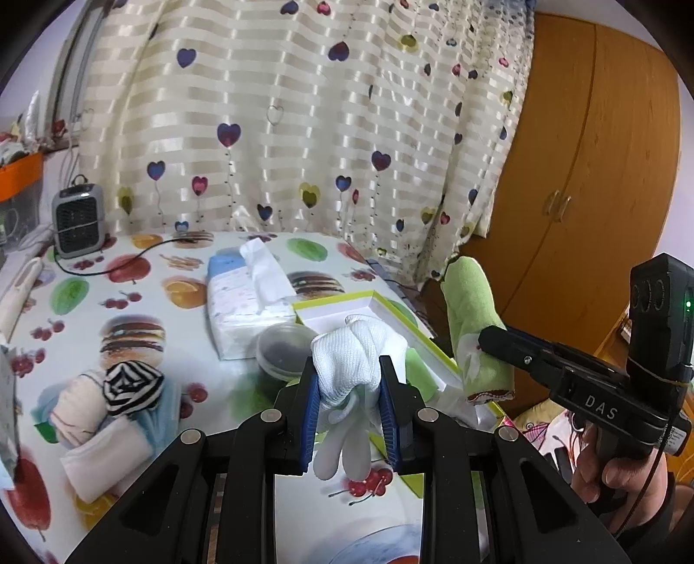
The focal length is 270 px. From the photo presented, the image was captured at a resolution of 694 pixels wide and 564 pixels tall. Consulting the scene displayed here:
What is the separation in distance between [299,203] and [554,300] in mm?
894

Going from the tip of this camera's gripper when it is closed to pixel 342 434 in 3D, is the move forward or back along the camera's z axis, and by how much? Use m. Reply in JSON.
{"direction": "back", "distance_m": 0.021}

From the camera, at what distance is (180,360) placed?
0.827 feet

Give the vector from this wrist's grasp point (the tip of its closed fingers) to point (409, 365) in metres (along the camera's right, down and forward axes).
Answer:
(0.084, 0.059, 0.209)

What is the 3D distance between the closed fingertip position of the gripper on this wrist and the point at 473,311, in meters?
0.103

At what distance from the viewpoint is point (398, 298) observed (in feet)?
1.649

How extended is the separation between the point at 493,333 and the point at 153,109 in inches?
27.44

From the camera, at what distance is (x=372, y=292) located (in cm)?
43.3

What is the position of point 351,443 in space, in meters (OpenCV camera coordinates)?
(0.002, 0.068, 0.109)

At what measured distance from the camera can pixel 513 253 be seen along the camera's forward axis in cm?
84.7

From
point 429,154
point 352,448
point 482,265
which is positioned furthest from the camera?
point 482,265

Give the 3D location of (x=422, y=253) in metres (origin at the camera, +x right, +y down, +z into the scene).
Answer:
(0.323, -0.175, 1.089)

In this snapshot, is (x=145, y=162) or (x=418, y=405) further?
(x=145, y=162)

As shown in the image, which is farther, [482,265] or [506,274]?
[482,265]

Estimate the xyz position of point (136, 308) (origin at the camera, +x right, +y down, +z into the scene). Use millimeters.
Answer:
(-289, 19, 284)

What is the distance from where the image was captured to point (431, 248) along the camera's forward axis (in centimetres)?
103.7

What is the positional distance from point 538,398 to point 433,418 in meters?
1.037

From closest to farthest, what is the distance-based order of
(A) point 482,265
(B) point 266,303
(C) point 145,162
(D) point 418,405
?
(D) point 418,405, (B) point 266,303, (C) point 145,162, (A) point 482,265

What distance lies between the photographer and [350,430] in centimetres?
11.0

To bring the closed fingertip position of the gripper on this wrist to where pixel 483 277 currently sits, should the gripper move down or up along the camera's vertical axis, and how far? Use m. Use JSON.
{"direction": "up", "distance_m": 0.048}

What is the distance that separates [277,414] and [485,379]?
136 millimetres

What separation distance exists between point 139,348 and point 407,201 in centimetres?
86.9

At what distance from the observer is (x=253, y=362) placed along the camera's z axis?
288 mm

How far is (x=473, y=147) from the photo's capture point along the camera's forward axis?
775 mm

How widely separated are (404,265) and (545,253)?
558 mm

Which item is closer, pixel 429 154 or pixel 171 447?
pixel 171 447

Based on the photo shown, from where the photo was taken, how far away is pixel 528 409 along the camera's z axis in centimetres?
74.1
